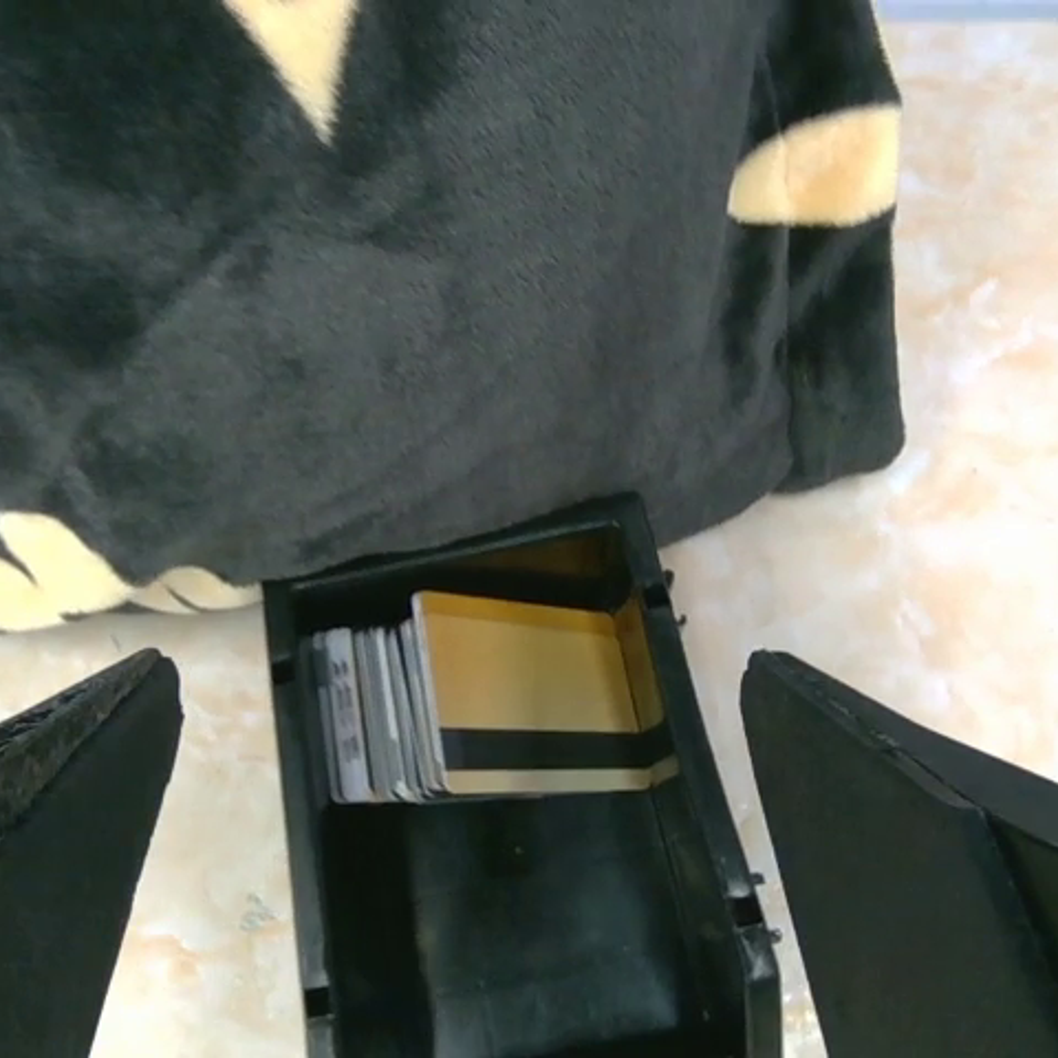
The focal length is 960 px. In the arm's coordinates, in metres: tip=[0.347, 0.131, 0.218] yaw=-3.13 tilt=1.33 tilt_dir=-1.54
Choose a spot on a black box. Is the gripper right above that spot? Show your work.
Black box: pixel (532, 926)
Going straight down, the gripper lands at: (520, 855)
Error right in the image ≈ 0.003 m
Error up in the image ≈ -0.023 m
Image right, in the arm's axes = (cos(yaw), sin(yaw)) = (cos(-3.13), sin(-3.13)) = (-1.000, -0.012)
Image up, in the arm's axes = (-sin(yaw), cos(yaw)) = (0.012, -1.000)
Move = error right * image right + error up * image up = 0.003 * (-1.000, -0.012) + (-0.023) * (0.012, -1.000) = (-0.003, 0.023) m
New position = tip + move = (0.347, 0.131) + (-0.003, 0.023) = (0.344, 0.154) m
Distance to move = sqrt((-0.003)^2 + 0.023^2) = 0.023 m
Lined up (within 0.02 m)? 0.023 >= 0.02, so no
